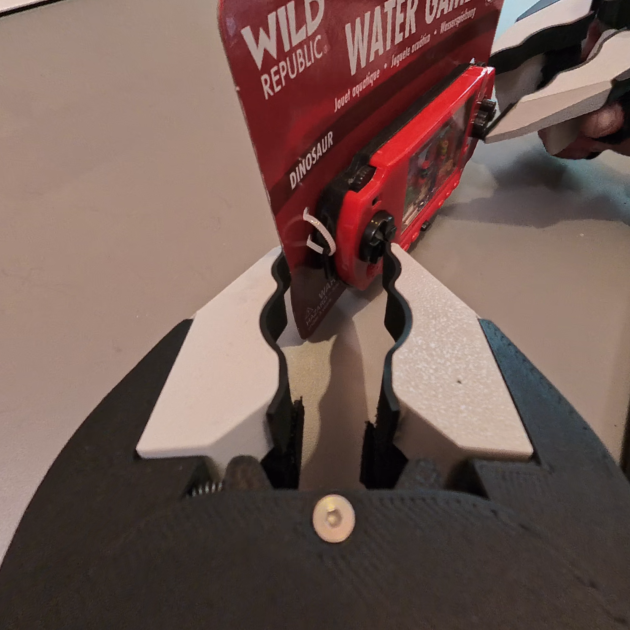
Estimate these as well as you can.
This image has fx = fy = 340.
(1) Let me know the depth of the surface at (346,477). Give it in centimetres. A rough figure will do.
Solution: 16 cm.
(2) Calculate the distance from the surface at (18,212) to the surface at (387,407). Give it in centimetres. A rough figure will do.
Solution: Around 22 cm.
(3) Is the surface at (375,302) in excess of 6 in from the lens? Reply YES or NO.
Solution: YES
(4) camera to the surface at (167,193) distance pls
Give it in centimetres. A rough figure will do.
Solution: I'd estimate 21 cm.
